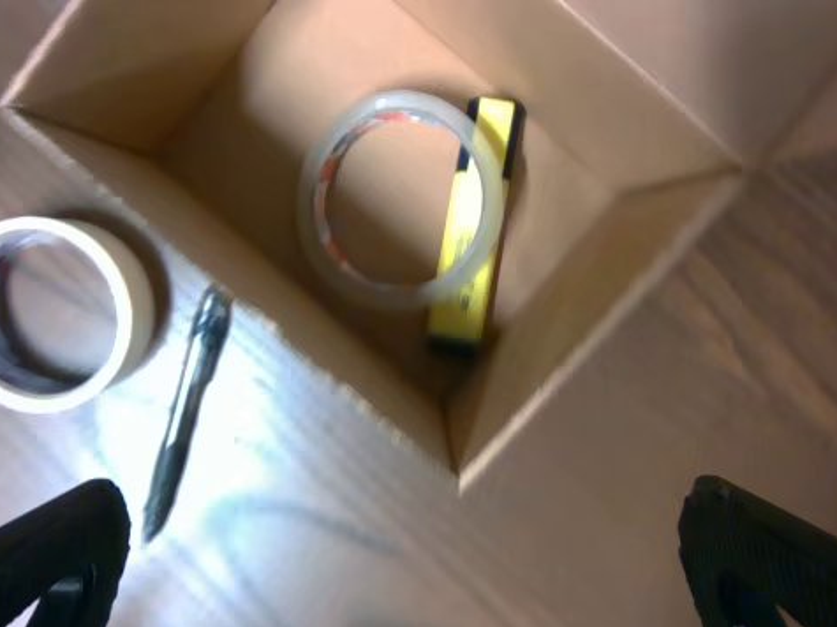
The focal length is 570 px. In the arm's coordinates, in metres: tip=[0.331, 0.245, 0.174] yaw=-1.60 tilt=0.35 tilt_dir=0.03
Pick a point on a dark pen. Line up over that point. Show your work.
Dark pen: pixel (214, 314)
Going straight down, the gripper lands at: (408, 355)
Error right in the image ≈ -0.096 m
Error up in the image ≈ 0.019 m
Image right, in the arm's axes = (cos(yaw), sin(yaw)) = (cos(-1.60), sin(-1.60)) = (-0.029, -1.000)
Image up, in the arm's axes = (-sin(yaw), cos(yaw)) = (1.000, -0.029)
Move = error right · image right + error up · image up = -0.096 · (-0.029, -1.000) + 0.019 · (1.000, -0.029) = (0.022, 0.095) m
Target = tip + move = (0.331, 0.245) + (0.022, 0.095) = (0.353, 0.340) m
Distance to move = √(0.022² + 0.095²) = 0.098 m
Already lined up (within 0.02 m)? 0.098 ≥ 0.02, so no
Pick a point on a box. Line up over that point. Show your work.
Box: pixel (178, 95)
Going straight down, the gripper lands at: (408, 355)
Error right in the image ≈ -0.101 m
Error up in the image ≈ 0.118 m
Image right, in the arm's axes = (cos(yaw), sin(yaw)) = (cos(-1.60), sin(-1.60)) = (-0.029, -1.000)
Image up, in the arm's axes = (-sin(yaw), cos(yaw)) = (1.000, -0.029)
Move = error right · image right + error up · image up = -0.101 · (-0.029, -1.000) + 0.118 · (1.000, -0.029) = (0.121, 0.098) m
Target = tip + move = (0.331, 0.245) + (0.121, 0.098) = (0.452, 0.343) m
Distance to move = √(0.121² + 0.098²) = 0.156 m
Already lined up (within 0.02 m)? 0.156 ≥ 0.02, so no
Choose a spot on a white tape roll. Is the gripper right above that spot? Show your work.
White tape roll: pixel (34, 393)
Going straight down, the gripper lands at: (408, 355)
Error right in the image ≈ -0.182 m
Error up in the image ≈ -0.019 m
Image right, in the arm's axes = (cos(yaw), sin(yaw)) = (cos(-1.60), sin(-1.60)) = (-0.029, -1.000)
Image up, in the arm's axes = (-sin(yaw), cos(yaw)) = (1.000, -0.029)
Move = error right · image right + error up · image up = -0.182 · (-0.029, -1.000) + (-0.019) · (1.000, -0.029) = (-0.014, 0.183) m
Target = tip + move = (0.331, 0.245) + (-0.014, 0.183) = (0.317, 0.428) m
Distance to move = √((-0.014)² + 0.183²) = 0.184 m
Lined up (within 0.02 m)? 0.184 ≥ 0.02, so no
